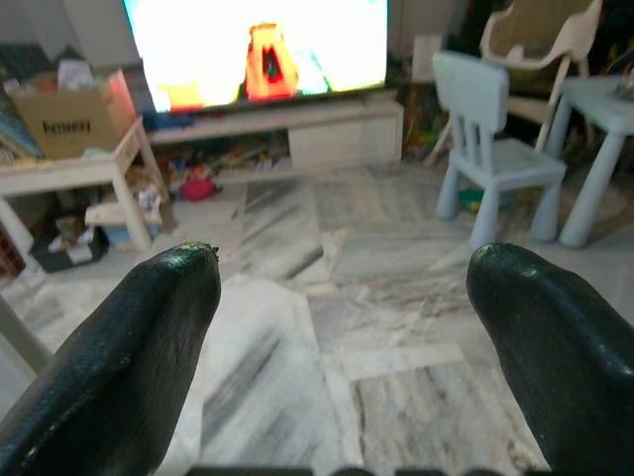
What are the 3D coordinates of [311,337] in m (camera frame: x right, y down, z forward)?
(-0.021, 0.290, 1.164)

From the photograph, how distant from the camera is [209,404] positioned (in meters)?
1.01

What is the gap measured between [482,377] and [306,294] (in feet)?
1.87

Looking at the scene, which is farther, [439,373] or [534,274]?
[439,373]

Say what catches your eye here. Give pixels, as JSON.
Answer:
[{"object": "television screen", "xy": [260, 49]}]

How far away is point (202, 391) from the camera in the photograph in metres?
1.04

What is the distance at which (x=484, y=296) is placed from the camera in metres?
0.10

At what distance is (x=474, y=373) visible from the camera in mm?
1032

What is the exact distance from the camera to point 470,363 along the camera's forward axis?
41.62 inches

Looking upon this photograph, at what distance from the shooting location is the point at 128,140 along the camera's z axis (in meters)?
1.57

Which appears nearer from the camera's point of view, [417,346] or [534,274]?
[534,274]

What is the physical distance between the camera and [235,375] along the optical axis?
1.08 metres

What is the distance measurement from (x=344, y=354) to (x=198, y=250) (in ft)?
3.50

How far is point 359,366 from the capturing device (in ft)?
3.52

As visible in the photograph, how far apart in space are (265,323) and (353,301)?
0.915ft

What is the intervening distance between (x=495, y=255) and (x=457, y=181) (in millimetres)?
1518

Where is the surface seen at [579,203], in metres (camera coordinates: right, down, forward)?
(0.876, -0.113, 1.342)

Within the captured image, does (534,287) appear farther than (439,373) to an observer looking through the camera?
No
